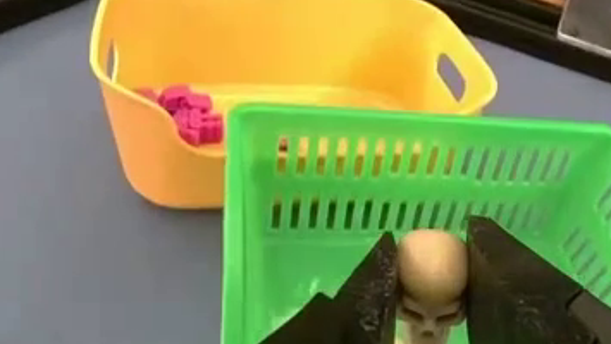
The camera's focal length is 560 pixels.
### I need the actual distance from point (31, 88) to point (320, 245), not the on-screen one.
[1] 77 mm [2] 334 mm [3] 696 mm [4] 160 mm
[4] 160 mm

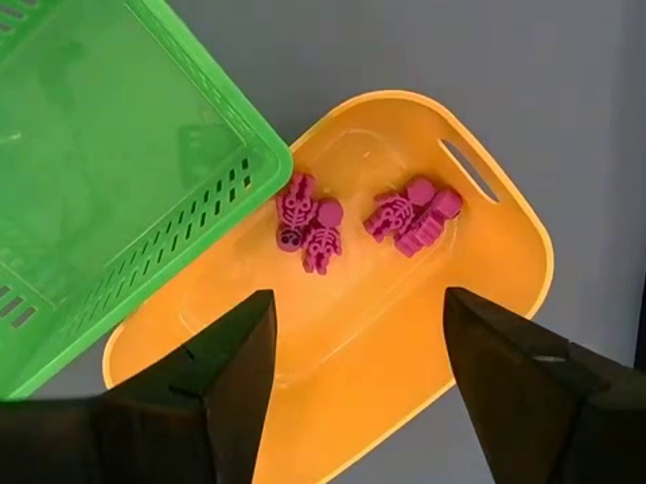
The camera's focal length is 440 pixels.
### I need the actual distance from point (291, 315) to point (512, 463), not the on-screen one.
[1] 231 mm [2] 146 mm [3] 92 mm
[2] 146 mm

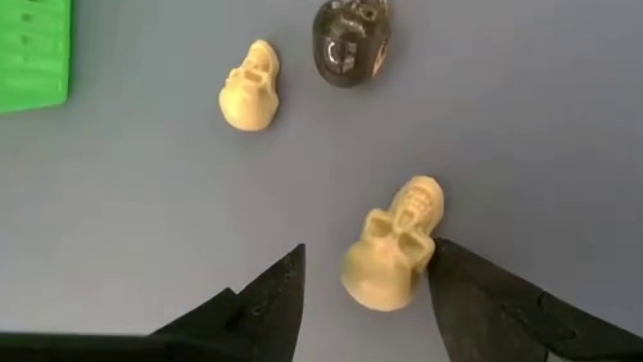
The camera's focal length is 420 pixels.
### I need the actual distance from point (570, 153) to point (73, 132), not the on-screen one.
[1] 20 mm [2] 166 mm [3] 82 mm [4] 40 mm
[2] 166 mm

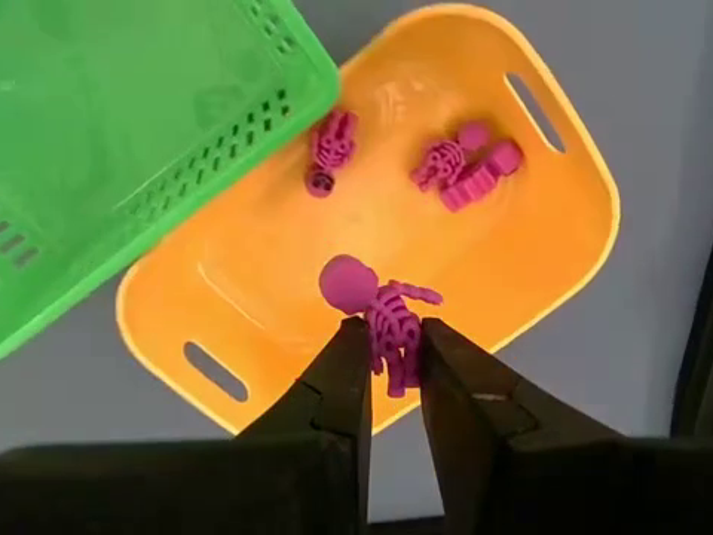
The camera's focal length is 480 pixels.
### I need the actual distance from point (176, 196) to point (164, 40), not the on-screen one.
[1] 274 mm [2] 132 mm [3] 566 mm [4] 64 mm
[4] 64 mm

